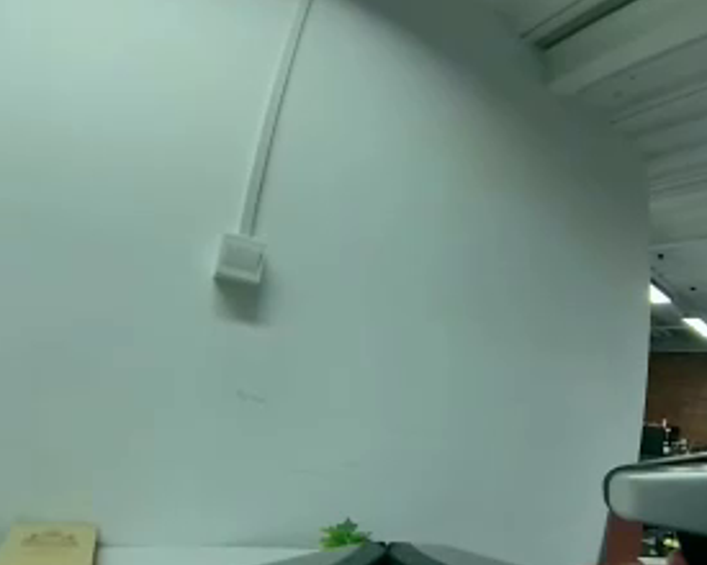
Between the point at (620, 83) and the point at (700, 330), the greater distance from the camera belongs to the point at (700, 330).
Between the point at (561, 391) and the point at (610, 237), the greater distance from the camera belongs to the point at (610, 237).
The straight-line distance between the point at (515, 363) and the point at (453, 19) is 3.9 feet.
From where the picture was taken, the point at (453, 19) is about 4.1 feet away.
The point at (515, 363) sits 3.7 feet from the camera.
Measured from the camera, the point at (602, 538) is 4.2 feet away.
Taking depth into account, the point at (602, 538) and the point at (610, 237) are 4.6 feet apart.
